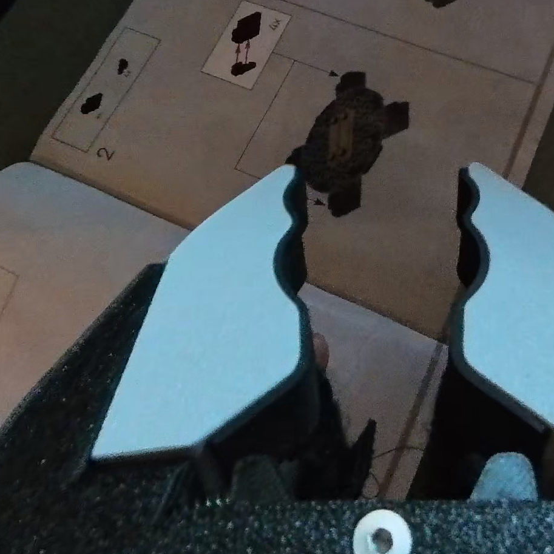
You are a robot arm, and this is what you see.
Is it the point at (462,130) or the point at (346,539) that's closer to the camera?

point at (346,539)

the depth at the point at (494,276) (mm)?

82

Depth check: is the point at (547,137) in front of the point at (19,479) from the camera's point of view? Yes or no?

No.

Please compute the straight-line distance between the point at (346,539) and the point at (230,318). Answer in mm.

41

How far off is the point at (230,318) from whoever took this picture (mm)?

87

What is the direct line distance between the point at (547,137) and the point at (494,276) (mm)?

105

